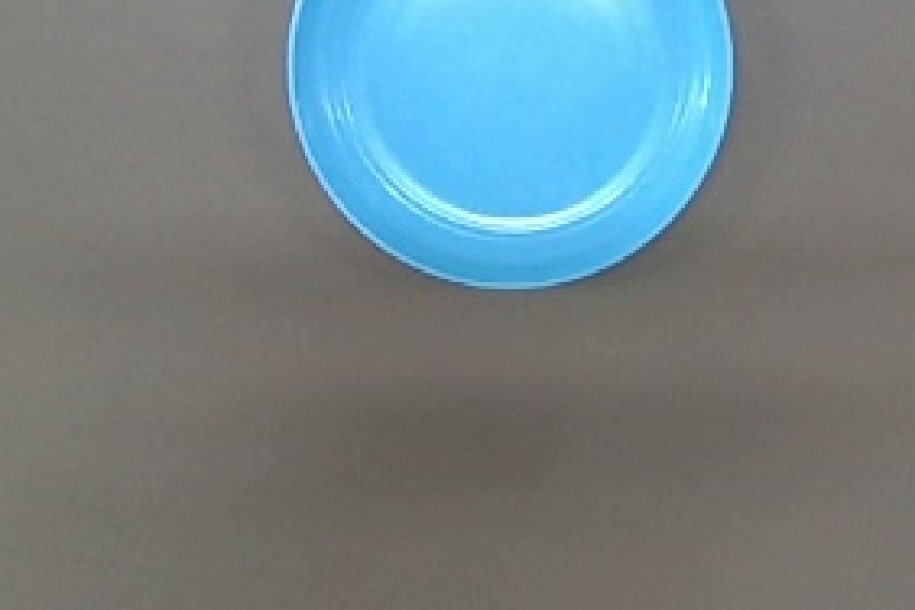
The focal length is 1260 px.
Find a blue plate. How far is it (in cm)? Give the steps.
Position in the image: (511, 30)
Endpoints: (290, 66), (731, 66)
Apparent span = 731 - 290 = 441 px
Actual span ≈ 19.6 cm
Depth = focal length × actual span / apparent span = 1260 × 19.6 / 441 = 56.0 cm
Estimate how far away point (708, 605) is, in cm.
62.0
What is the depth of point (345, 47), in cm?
56.9
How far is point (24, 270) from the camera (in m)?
0.595
